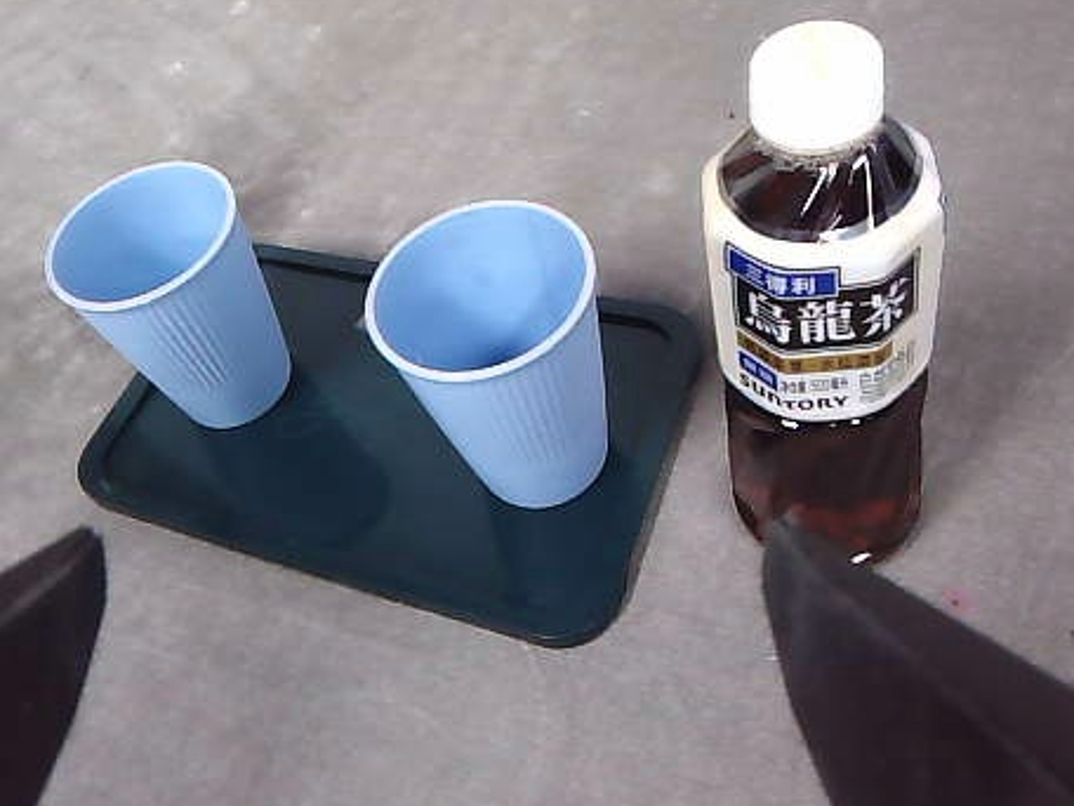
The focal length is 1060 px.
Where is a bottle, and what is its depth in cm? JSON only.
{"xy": [825, 199], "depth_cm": 26.0}
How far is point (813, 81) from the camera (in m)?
0.252
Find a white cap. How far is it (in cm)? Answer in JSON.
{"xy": [820, 71], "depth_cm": 25.1}
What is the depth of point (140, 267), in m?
0.478
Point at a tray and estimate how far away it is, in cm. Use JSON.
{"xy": [345, 489], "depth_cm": 45.7}
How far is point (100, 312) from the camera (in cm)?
42.1
